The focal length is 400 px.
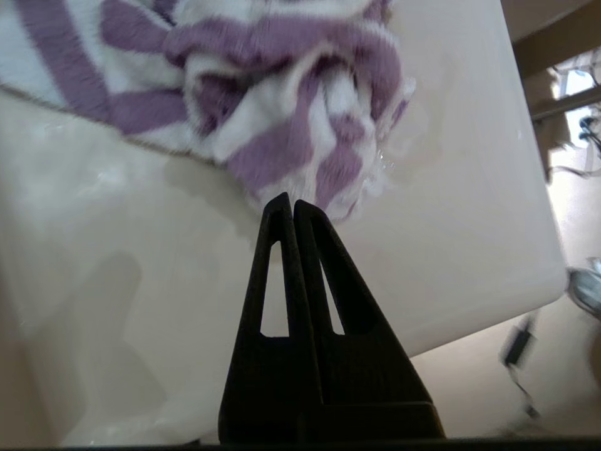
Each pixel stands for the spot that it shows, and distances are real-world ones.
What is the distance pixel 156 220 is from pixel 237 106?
94 millimetres

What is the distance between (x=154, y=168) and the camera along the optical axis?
0.790ft

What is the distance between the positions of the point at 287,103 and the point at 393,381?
0.435 feet

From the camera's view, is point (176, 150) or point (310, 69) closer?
point (310, 69)

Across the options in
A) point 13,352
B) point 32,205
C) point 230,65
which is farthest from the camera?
point 32,205

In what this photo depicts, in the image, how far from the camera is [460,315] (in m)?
0.296

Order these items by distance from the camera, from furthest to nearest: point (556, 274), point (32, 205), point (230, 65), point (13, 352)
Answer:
point (556, 274) > point (32, 205) > point (13, 352) > point (230, 65)

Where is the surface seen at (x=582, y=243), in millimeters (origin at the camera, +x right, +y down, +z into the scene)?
(792, 52, 1197)

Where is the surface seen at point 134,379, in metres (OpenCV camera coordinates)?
(-0.102, 0.095, 0.239)

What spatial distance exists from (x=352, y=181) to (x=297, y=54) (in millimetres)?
82

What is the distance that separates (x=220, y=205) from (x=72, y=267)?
0.314ft

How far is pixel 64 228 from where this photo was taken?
0.228 metres

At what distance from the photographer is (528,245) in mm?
305

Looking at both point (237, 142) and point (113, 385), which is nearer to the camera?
point (237, 142)

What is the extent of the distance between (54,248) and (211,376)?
0.405ft

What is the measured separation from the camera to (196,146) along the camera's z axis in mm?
229

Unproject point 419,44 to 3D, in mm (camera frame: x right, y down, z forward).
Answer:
(81, -124, 282)

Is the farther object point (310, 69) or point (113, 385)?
point (113, 385)

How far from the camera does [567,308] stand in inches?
45.30

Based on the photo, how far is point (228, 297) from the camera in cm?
25.3

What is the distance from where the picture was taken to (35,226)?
8.82 inches

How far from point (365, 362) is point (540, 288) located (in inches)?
11.28

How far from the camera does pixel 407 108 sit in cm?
28.0
